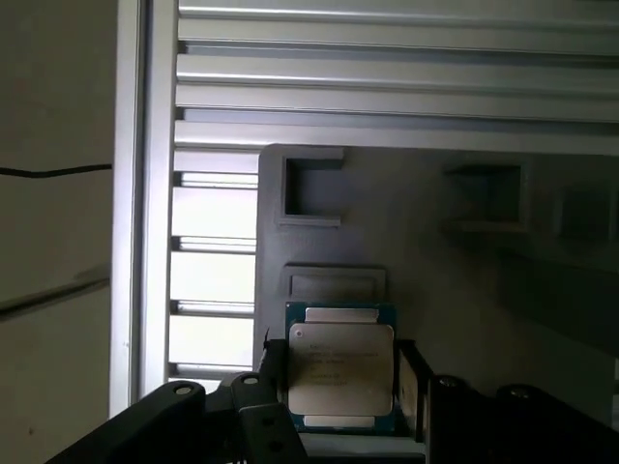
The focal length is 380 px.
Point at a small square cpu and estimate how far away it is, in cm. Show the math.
Location: (340, 345)
Edge pixels: (339, 429), (341, 304)
Apparent span = √((341 − 339)² + (429 − 304)²) = 125 px
Actual span ≈ 5.0 cm
Depth = focal length × actual span ÷ apparent span = 380 × 5.0 ÷ 125 = 15.2 cm
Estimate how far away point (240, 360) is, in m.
0.24
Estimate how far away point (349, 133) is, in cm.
22.9
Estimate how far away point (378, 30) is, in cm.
22.8
